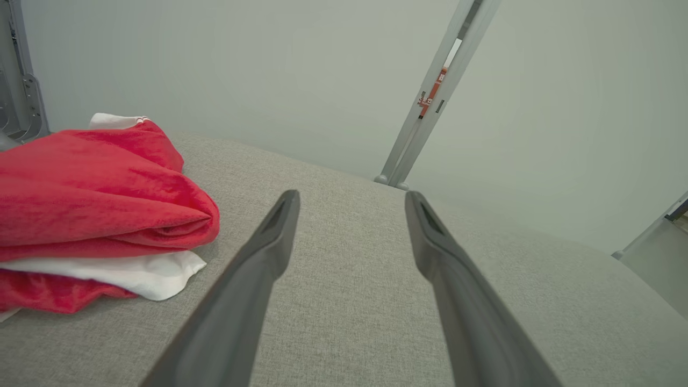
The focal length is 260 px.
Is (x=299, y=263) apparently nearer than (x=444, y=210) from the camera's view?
Yes

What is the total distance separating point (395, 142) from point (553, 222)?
2.086 ft

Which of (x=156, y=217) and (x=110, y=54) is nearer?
(x=156, y=217)

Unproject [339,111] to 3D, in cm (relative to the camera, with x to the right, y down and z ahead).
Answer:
(-0.7, -19.4, 69.2)

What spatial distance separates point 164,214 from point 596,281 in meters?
0.629

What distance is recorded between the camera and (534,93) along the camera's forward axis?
0.656 m

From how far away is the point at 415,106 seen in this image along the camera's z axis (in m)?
0.685

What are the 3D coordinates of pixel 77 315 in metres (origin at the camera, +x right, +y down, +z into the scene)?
(-0.182, 0.090, 0.170)

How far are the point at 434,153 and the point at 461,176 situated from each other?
118 mm

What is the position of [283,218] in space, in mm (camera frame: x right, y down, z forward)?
(-20, 11, 88)

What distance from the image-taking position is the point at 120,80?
0.647 metres

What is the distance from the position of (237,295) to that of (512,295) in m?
0.365

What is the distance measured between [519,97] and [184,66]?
0.844 meters

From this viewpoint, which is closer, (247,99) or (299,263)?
(299,263)

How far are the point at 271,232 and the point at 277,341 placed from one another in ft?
0.516

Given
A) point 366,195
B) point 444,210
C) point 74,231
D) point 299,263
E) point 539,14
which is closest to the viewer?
point 74,231

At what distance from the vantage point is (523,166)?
2.505ft

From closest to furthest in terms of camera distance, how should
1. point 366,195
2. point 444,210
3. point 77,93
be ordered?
point 366,195
point 444,210
point 77,93

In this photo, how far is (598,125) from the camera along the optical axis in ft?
2.284

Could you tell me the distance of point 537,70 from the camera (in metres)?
0.628

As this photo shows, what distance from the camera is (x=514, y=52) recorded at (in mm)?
609

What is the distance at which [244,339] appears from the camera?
0.062 meters

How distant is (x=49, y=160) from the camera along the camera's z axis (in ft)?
0.583
